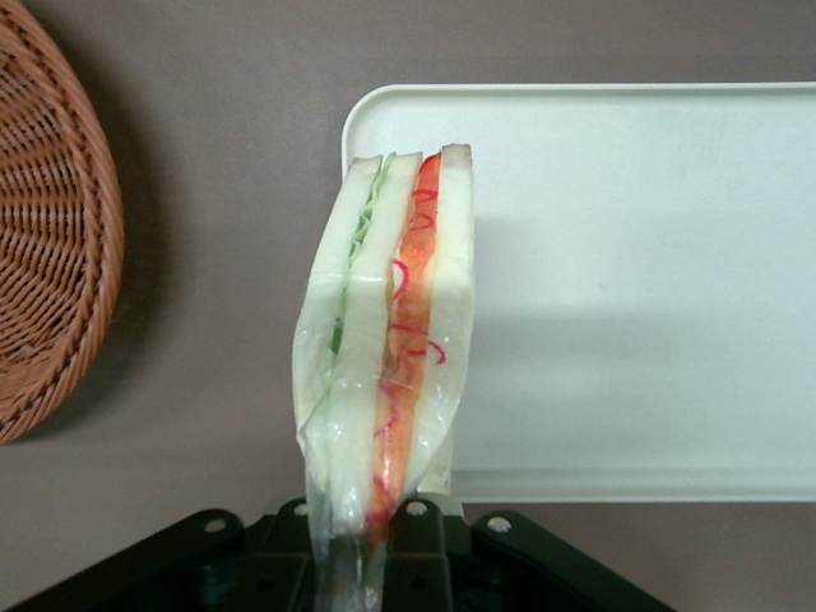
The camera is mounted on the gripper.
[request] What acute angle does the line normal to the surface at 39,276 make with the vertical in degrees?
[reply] 4 degrees
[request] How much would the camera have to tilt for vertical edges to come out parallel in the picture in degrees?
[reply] 80 degrees
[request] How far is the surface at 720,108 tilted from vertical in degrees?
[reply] 89 degrees
